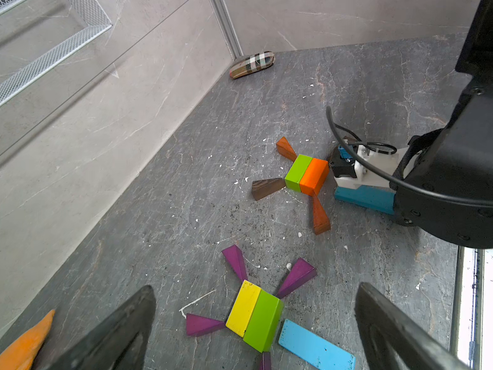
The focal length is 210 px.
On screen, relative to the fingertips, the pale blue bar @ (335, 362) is lower.
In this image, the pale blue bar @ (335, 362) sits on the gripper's right.
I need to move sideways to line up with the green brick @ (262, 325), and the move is 0.010 meters to the right.
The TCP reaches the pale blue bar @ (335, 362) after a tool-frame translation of 0.091 meters to the right, 0.192 meters down and 0.062 meters forward.
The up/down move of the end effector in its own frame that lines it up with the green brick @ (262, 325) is 0.189 meters down.
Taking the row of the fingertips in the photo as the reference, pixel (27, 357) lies below it.
